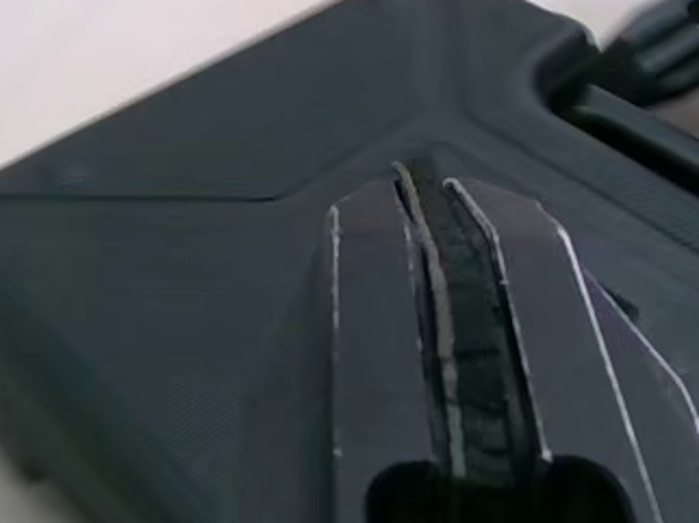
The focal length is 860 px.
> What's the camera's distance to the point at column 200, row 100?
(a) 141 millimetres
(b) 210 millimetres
(b)
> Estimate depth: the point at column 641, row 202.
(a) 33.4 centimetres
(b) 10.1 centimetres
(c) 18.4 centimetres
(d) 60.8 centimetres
(c)
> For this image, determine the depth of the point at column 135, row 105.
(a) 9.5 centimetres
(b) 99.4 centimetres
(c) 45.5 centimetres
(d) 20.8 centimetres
(d)
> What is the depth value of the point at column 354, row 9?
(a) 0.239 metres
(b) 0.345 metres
(a)
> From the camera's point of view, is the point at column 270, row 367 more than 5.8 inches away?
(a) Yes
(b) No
(b)
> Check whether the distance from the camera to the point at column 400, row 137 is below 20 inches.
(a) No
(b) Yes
(b)
